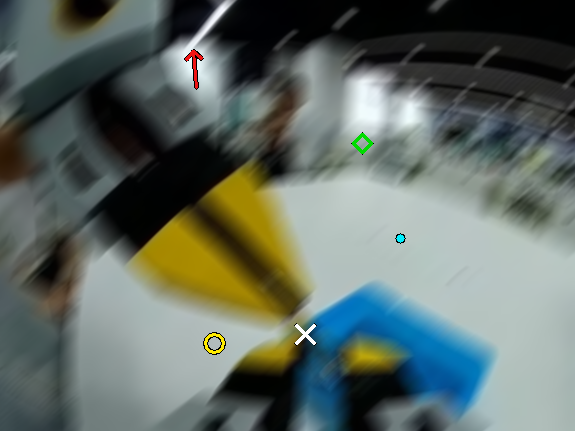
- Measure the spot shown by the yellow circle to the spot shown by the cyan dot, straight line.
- 421 millimetres.
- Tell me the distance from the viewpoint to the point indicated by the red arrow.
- 3417 millimetres.
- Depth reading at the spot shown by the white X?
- 88 millimetres.
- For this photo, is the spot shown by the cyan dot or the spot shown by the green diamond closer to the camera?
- The spot shown by the cyan dot.
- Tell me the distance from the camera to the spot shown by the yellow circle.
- 247 millimetres.
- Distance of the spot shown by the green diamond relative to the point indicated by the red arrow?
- 3322 millimetres.
